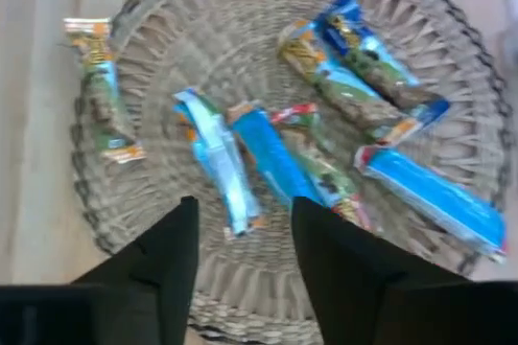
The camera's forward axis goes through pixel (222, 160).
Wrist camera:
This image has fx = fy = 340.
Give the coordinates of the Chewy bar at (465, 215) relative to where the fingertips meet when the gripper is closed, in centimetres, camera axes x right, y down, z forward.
(17.1, 2.6, 13.9)
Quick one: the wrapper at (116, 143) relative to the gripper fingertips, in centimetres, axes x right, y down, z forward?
(-9.6, -2.9, 17.2)
